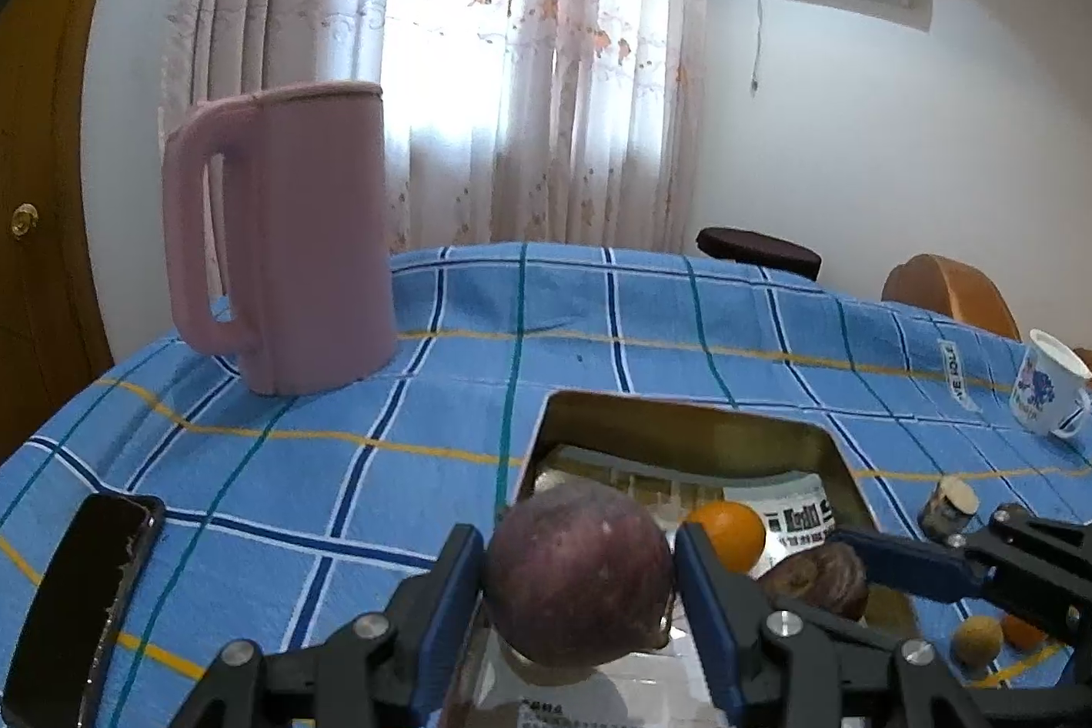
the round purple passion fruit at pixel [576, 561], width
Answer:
about 4.5 cm
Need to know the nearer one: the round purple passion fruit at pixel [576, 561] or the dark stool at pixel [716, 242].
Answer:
the round purple passion fruit
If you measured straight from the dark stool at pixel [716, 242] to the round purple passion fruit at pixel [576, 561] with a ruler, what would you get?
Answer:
about 211.8 cm
